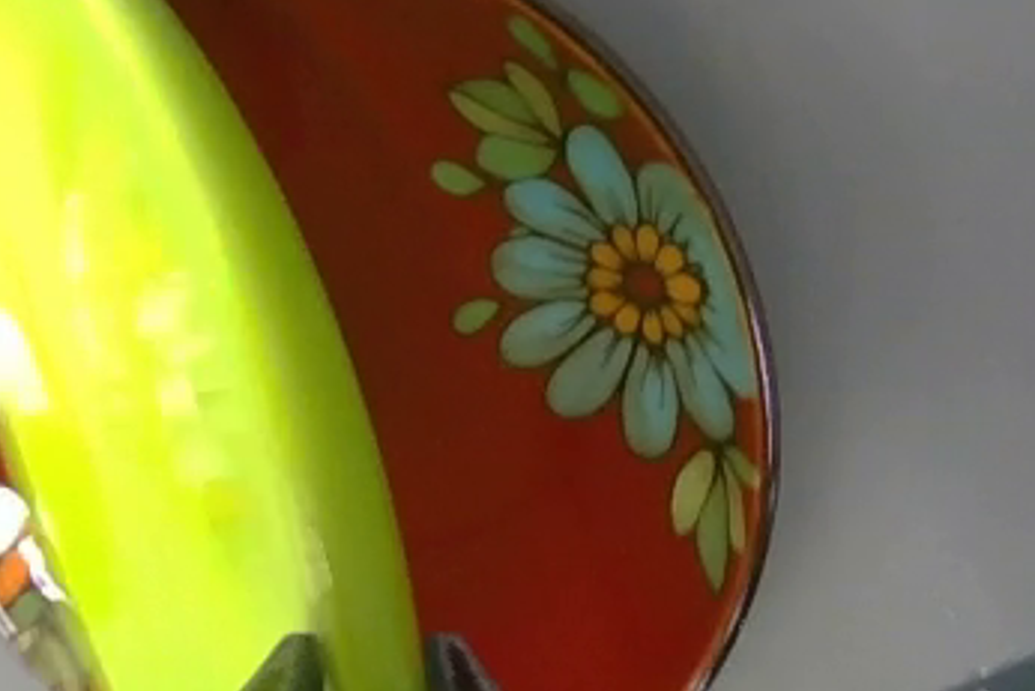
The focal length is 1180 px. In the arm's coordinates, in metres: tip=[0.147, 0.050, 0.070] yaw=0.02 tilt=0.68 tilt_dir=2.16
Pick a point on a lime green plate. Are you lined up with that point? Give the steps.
Lime green plate: pixel (192, 450)
Where the gripper would land if lowered straight down: (482, 545)
Offset right in the picture ≈ -0.039 m
Offset up in the picture ≈ 0.018 m
Picture right, in the arm's axes = (cos(yaw), sin(yaw)) = (cos(0.02), sin(0.02)) = (1.000, 0.020)
Picture up, in the arm's axes = (-sin(yaw), cos(yaw)) = (-0.020, 1.000)
Move = offset right × picture right + offset up × picture up = -0.039 × (1.000, 0.020) + 0.018 × (-0.020, 1.000) = (-0.039, 0.017) m
New position = tip + move = (0.147, 0.050) + (-0.039, 0.017) = (0.108, 0.067) m
Distance to move = √((-0.039)² + 0.017²) = 0.043 m
Lined up (within 0.02 m)? 0.043 ≥ 0.02, so no
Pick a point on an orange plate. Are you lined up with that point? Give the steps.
Orange plate: pixel (524, 246)
Where the gripper would land if lowered straight down: (482, 545)
Offset right in the picture ≈ 0.005 m
Offset up in the picture ≈ 0.048 m
Picture right, in the arm's axes = (cos(yaw), sin(yaw)) = (cos(0.02), sin(0.02)) = (1.000, 0.020)
Picture up, in the arm's axes = (-sin(yaw), cos(yaw)) = (-0.020, 1.000)
Move = offset right × picture right + offset up × picture up = 0.005 × (1.000, 0.020) + 0.048 × (-0.020, 1.000) = (0.004, 0.048) m
New position = tip + move = (0.147, 0.050) + (0.004, 0.048) = (0.151, 0.098) m
Distance to move = √(0.004² + 0.048²) = 0.048 m
Lined up (within 0.02 m)? 0.048 ≥ 0.02, so no
